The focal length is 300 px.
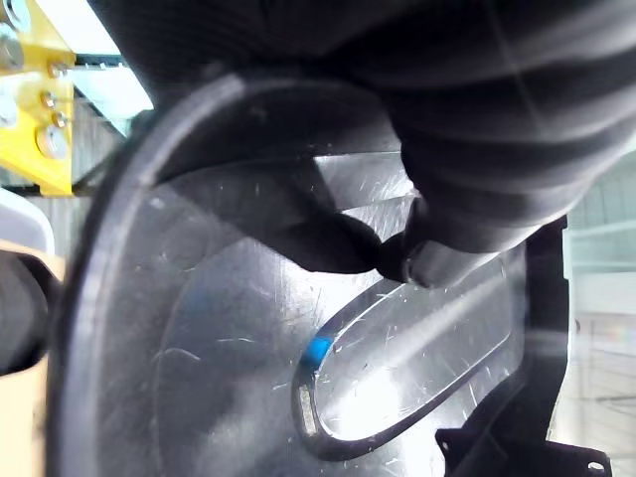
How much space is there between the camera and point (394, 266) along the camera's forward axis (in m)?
0.10

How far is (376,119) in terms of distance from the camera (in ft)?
0.25

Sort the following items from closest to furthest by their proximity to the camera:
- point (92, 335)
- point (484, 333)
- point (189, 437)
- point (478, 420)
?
point (92, 335), point (189, 437), point (478, 420), point (484, 333)

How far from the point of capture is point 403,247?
87mm

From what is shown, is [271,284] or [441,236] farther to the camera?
[271,284]

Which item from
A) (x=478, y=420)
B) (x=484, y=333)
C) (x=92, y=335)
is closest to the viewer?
(x=92, y=335)

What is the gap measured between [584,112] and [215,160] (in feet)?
0.22

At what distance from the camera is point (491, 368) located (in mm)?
199

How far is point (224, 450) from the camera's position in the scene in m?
0.09

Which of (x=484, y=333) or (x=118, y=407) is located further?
(x=484, y=333)

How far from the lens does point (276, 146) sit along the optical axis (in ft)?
0.25

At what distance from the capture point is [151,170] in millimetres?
60

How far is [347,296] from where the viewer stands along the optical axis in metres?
0.12

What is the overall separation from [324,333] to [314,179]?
58 mm

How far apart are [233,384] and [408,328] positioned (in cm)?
8.9

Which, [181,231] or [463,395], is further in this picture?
[463,395]

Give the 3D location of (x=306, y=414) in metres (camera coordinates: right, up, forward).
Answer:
(-0.007, -0.062, 0.112)

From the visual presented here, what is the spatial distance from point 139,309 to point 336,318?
6.9 centimetres

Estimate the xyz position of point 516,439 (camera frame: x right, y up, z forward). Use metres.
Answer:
(0.088, -0.088, 0.139)

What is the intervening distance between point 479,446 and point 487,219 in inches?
5.04

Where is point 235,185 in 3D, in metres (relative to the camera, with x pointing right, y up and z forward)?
(-0.023, 0.016, 0.078)

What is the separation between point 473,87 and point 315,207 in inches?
2.28

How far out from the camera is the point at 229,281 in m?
0.09
